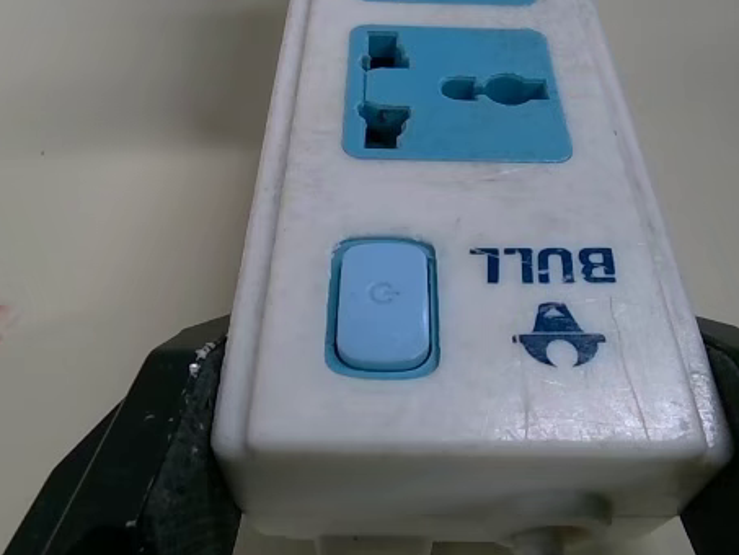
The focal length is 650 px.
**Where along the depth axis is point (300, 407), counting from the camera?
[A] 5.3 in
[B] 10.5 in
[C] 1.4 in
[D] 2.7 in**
D

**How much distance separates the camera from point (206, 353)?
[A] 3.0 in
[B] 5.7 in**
A

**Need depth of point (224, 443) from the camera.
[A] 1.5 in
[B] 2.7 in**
B

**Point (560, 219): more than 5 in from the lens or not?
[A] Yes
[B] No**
B

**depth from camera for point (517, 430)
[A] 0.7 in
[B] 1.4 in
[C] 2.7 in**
C

